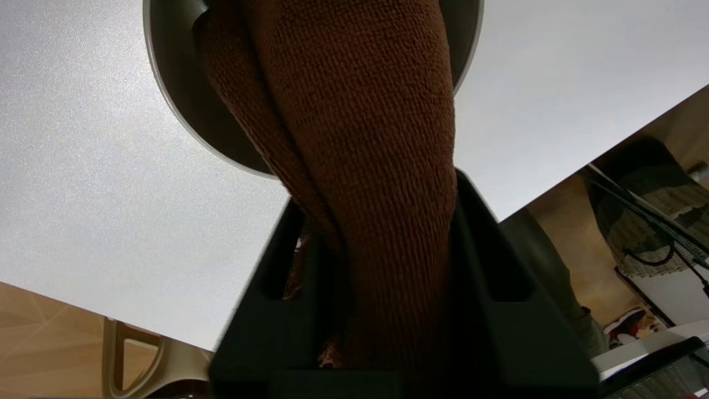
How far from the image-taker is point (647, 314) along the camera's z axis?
275.5cm

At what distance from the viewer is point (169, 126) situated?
0.20 metres

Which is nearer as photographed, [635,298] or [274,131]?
[274,131]

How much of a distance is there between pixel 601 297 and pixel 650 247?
1.43 metres

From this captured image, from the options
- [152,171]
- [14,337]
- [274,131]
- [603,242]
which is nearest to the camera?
[274,131]

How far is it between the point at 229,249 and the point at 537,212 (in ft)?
6.17

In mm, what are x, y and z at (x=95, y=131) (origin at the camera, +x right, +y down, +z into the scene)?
(-123, -33, 185)

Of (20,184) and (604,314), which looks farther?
(604,314)

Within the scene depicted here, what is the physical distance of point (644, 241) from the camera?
157.6cm

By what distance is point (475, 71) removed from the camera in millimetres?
243

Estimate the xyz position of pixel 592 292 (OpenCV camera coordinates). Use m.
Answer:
(1.579, 0.617, 2.667)

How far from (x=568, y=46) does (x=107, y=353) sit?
1293mm

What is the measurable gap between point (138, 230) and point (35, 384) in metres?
1.73

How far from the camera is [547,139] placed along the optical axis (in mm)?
301

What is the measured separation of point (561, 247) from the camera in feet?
7.10

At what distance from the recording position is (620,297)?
2898 mm

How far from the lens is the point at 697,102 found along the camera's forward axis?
5.484 ft

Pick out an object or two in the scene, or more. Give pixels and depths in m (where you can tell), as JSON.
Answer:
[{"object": "towel", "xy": [355, 124]}, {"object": "bowl", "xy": [177, 87], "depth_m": 0.129}]
